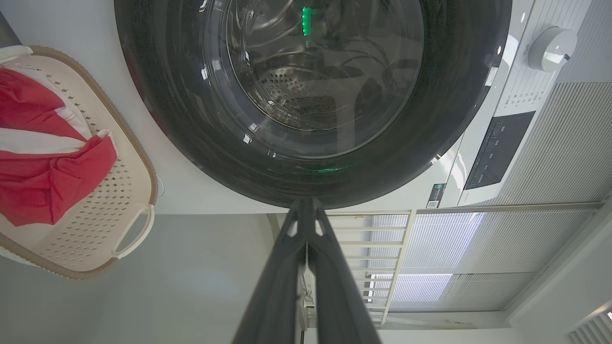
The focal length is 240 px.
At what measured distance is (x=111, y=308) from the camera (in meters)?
0.461

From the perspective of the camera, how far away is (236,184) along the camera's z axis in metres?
0.425

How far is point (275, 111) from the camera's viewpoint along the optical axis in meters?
0.417

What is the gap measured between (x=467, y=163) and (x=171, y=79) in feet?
1.674

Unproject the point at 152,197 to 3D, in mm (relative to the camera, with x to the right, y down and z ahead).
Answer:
(-294, 62, 439)

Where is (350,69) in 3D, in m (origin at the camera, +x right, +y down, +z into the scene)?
(0.071, -0.154, 0.376)

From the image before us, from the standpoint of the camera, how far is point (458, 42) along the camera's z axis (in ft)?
0.936

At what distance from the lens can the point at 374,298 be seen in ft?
6.870

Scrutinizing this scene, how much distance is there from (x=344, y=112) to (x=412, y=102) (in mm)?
108

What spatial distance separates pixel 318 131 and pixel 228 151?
6.35 inches

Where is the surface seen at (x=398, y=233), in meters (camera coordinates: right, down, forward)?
(0.662, 0.495, 1.666)

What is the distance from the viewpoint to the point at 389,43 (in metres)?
0.343

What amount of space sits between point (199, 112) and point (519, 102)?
0.498 meters

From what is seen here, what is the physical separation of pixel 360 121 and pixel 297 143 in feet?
0.381

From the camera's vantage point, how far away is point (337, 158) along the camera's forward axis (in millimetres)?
404

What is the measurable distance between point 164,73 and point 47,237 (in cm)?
32.2

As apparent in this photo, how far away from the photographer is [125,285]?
0.500 meters

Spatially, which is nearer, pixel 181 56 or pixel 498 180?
pixel 181 56

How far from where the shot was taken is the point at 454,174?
0.434 m
